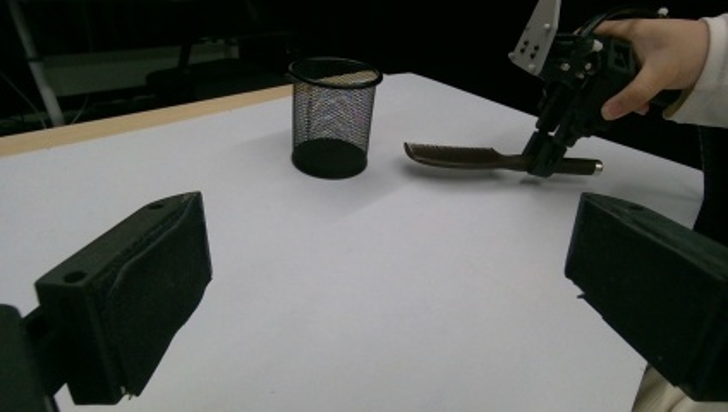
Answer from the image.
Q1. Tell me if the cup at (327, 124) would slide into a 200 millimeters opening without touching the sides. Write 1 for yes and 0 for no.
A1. 1

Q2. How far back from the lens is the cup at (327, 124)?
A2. About 34.7 centimeters.

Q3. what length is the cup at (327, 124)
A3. About 12.8 centimeters.

